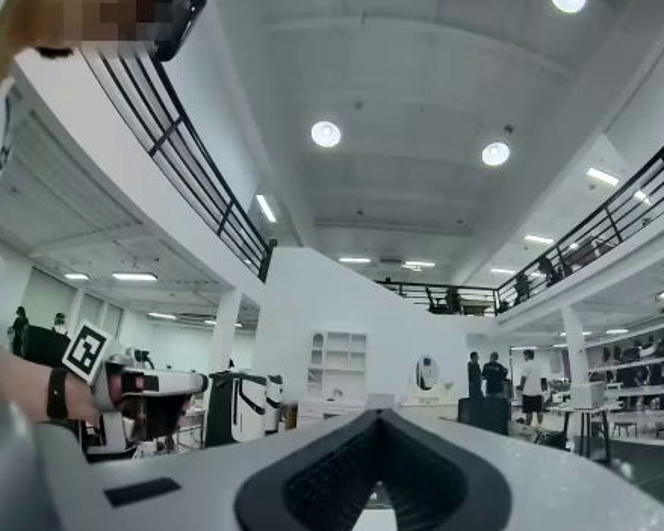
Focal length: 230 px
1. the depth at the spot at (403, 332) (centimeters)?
about 379.7 cm
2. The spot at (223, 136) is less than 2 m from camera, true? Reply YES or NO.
NO
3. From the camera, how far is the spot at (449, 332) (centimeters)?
about 370.5 cm
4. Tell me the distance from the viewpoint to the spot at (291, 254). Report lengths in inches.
about 190.7 in
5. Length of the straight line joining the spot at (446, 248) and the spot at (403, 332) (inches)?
about 194.6 in
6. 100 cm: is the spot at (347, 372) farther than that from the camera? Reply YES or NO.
YES
